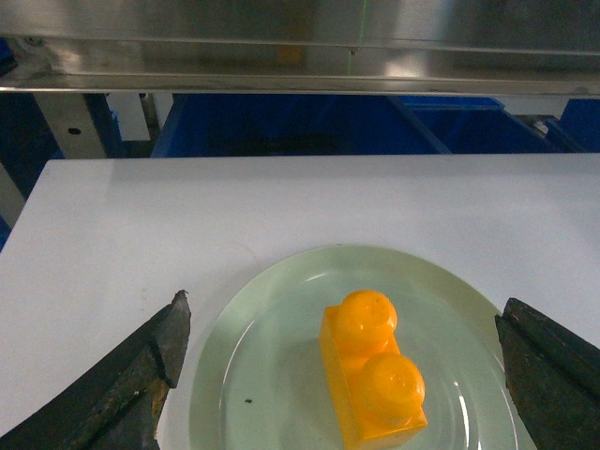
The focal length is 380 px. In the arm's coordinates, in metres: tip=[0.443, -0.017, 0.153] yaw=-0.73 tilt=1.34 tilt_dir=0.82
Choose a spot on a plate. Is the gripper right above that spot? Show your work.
Plate: at (272, 356)
Going straight down, the gripper lands: below the picture
Error right in the picture ~ -0.024 m
Error up in the picture ~ 0.049 m
Picture right, in the arm's axes = (cos(yaw), sin(yaw)) = (cos(-0.73), sin(-0.73)) = (0.745, -0.667)
Picture up, in the arm's axes = (-sin(yaw), cos(yaw)) = (0.667, 0.745)
Move = error right * picture right + error up * picture up = -0.024 * (0.745, -0.667) + 0.049 * (0.667, 0.745) = (0.015, 0.053) m
Goal = tip + move = (0.443, -0.017) + (0.015, 0.053) = (0.458, 0.036) m
Distance to move = sqrt(0.015**2 + 0.053**2) = 0.055 m
Lined up (within 0.02 m)? 0.055 >= 0.02, so no
